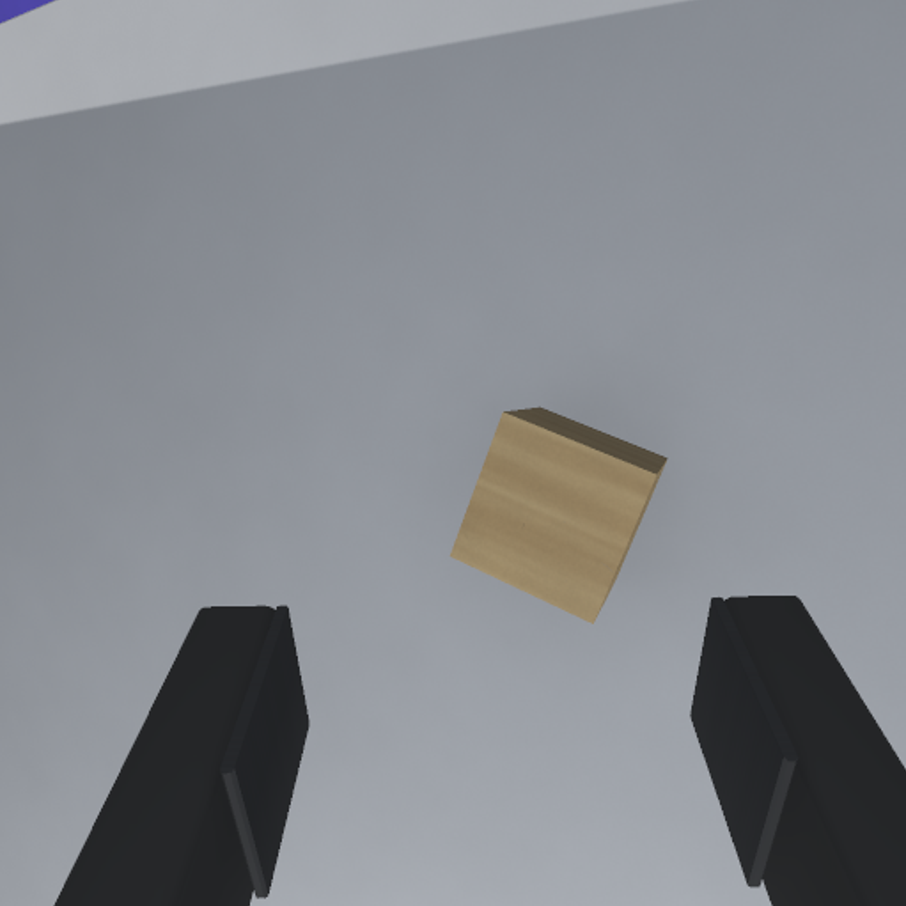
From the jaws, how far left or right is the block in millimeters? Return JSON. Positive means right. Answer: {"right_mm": 15}
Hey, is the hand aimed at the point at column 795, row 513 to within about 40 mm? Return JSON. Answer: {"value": false}
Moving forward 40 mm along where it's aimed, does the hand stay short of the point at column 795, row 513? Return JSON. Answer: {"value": true}
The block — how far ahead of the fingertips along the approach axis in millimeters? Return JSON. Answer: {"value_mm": 58}
